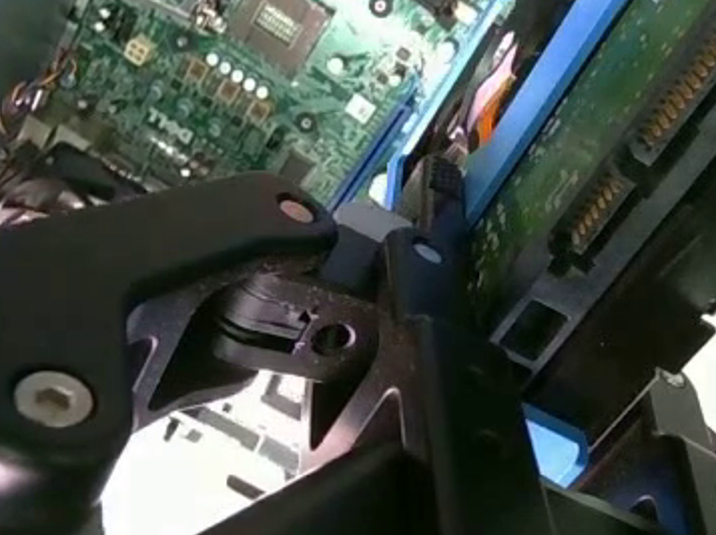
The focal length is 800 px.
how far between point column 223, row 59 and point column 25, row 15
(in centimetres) 9.2
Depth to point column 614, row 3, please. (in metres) 0.128
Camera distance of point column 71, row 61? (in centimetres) 44.0
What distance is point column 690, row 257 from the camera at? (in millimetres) 115
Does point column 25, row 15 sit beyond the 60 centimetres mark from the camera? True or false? False
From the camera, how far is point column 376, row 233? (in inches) 5.1
